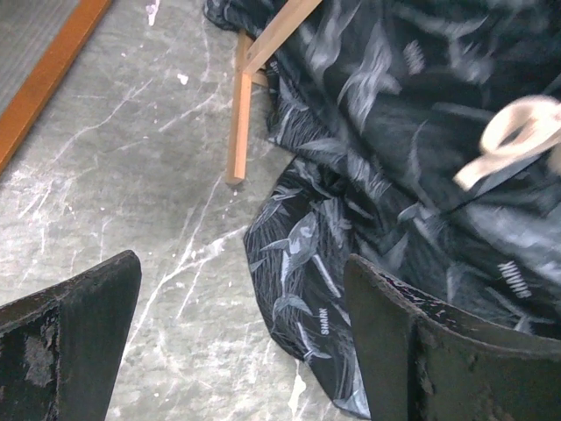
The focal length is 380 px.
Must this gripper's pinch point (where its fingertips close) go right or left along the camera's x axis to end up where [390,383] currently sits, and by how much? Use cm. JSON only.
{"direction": "right", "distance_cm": 4.4}

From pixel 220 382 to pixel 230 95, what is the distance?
1.006 feet

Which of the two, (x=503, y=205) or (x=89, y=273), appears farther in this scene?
(x=503, y=205)

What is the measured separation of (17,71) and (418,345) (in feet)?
1.22

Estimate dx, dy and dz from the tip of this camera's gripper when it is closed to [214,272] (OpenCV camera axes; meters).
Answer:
(-0.051, 0.044, 0.231)

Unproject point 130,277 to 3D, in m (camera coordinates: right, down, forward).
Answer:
(-0.054, 0.024, 0.132)

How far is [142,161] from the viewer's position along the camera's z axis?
362 millimetres

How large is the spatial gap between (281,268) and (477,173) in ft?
0.68

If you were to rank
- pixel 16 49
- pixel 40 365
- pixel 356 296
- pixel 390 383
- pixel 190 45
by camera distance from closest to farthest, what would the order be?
pixel 40 365
pixel 390 383
pixel 356 296
pixel 16 49
pixel 190 45

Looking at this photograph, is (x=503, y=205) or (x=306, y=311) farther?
(x=306, y=311)

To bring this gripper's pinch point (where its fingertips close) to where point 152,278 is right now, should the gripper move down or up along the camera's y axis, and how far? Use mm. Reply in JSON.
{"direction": "down", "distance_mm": 45}

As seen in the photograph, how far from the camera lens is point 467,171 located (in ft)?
0.84

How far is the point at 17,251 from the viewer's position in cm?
29.1

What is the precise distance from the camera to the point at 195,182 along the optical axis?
38.7 cm

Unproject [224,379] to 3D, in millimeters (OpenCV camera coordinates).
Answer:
(-55, 164, 364)

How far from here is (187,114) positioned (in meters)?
0.40

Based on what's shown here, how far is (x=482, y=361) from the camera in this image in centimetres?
5.9

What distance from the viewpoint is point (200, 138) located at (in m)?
0.40

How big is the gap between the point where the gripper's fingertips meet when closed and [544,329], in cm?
22.6

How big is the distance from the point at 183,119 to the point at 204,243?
0.13 m

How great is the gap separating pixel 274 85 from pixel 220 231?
6.62 inches

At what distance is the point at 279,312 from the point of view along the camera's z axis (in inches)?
15.37

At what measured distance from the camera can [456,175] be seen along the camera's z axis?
0.893 feet

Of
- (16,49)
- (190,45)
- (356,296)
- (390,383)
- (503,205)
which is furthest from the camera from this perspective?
(190,45)

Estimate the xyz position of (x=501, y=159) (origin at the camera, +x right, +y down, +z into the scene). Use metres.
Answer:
(0.132, -0.031, 0.234)

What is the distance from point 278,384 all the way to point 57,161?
30.6cm
